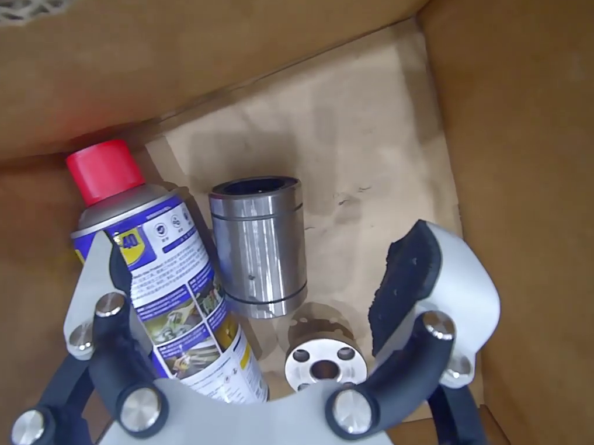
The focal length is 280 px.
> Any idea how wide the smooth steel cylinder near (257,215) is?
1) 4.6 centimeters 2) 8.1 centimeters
1) 4.6 centimeters
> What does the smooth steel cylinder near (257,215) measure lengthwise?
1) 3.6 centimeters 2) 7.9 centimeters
2) 7.9 centimeters
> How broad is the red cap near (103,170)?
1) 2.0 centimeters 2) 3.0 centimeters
2) 3.0 centimeters
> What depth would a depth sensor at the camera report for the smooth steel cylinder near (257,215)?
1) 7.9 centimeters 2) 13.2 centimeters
2) 13.2 centimeters
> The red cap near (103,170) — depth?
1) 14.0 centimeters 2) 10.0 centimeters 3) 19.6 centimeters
1) 14.0 centimeters
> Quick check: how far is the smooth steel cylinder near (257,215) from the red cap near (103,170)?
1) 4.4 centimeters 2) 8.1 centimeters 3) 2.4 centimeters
2) 8.1 centimeters
